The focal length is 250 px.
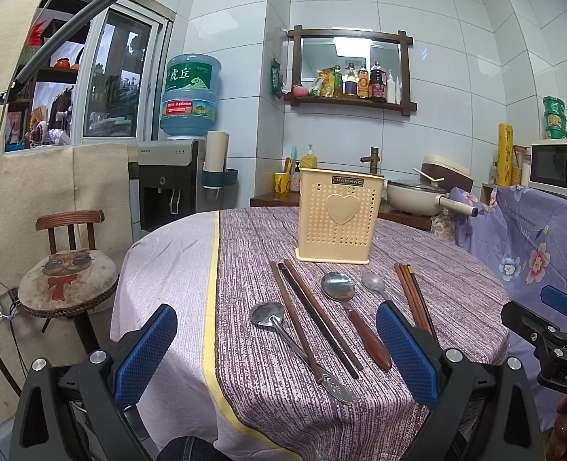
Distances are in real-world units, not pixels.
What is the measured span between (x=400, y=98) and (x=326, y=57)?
51.5 centimetres

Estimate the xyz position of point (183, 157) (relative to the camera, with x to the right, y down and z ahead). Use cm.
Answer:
(-38.9, -28.8, 88.5)

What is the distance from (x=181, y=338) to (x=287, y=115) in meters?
1.444

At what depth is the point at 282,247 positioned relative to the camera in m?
0.479

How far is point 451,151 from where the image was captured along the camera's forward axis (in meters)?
1.172

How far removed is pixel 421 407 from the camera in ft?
0.479

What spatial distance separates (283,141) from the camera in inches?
56.77

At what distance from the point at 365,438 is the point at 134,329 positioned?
265mm

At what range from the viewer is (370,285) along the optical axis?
0.327 meters

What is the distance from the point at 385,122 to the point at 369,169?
306mm

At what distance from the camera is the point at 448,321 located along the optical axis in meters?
0.249

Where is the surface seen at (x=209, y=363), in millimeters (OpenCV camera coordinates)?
(-63, 113, 183)

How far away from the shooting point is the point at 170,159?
901 millimetres

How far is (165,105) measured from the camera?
0.896 m

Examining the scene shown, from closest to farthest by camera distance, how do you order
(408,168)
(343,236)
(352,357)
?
(352,357), (343,236), (408,168)

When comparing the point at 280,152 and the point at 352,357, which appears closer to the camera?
the point at 352,357

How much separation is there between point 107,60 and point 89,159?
50.2cm

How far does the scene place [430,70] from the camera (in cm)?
107.2

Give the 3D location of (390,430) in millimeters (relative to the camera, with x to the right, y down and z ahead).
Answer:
(95, 173, 148)

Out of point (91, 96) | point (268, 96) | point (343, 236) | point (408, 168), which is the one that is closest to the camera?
point (343, 236)

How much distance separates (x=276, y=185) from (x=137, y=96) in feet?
2.925

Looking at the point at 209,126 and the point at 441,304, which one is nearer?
the point at 441,304
